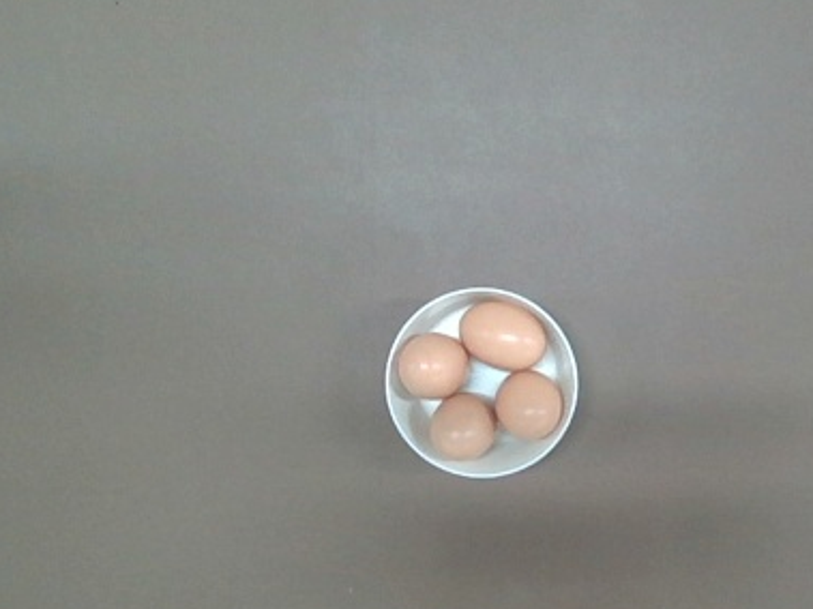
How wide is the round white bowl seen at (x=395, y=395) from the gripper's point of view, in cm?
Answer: 12.3 cm
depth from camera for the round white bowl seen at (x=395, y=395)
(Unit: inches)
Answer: 20.5 in
